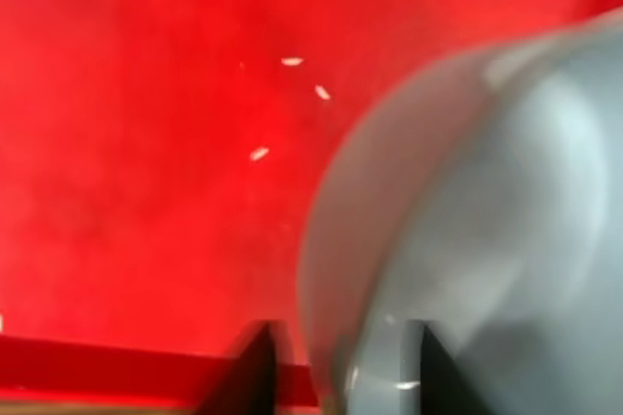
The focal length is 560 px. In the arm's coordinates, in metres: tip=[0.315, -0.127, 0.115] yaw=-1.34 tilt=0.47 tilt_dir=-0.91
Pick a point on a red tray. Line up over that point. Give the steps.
Red tray: at (62, 2)
Going straight down, the gripper lands at: (206, 159)
Offset right in the image ≈ -0.041 m
Offset up in the image ≈ 0.056 m
Image right, in the arm's axes = (cos(yaw), sin(yaw)) = (cos(-1.34), sin(-1.34)) = (0.229, -0.973)
Image up, in the arm's axes = (-sin(yaw), cos(yaw)) = (0.973, 0.229)
Move = offset right × image right + offset up × image up = -0.041 × (0.229, -0.973) + 0.056 × (0.973, 0.229) = (0.045, 0.053) m
Goal = tip + move = (0.315, -0.127) + (0.045, 0.053) = (0.360, -0.074) m
Distance to move = √(0.045² + 0.053²) = 0.070 m
Already lined up (within 0.02 m)? 0.070 ≥ 0.02, so no
